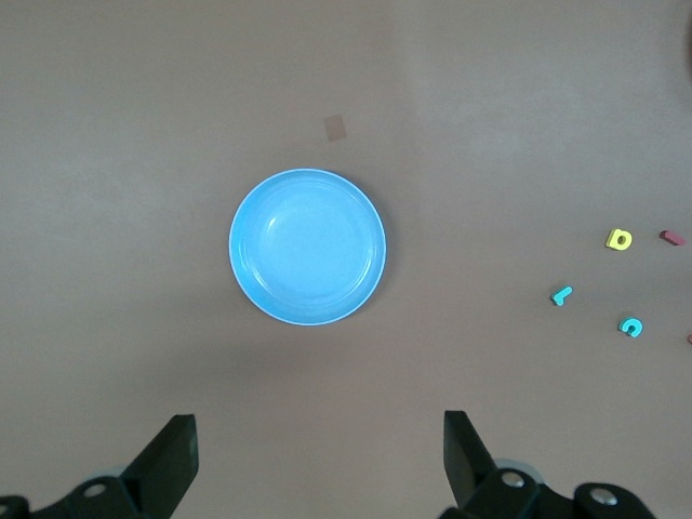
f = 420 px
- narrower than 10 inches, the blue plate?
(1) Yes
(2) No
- 1
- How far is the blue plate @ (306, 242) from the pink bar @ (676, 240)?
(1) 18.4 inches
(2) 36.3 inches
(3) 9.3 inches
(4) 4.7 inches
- 1
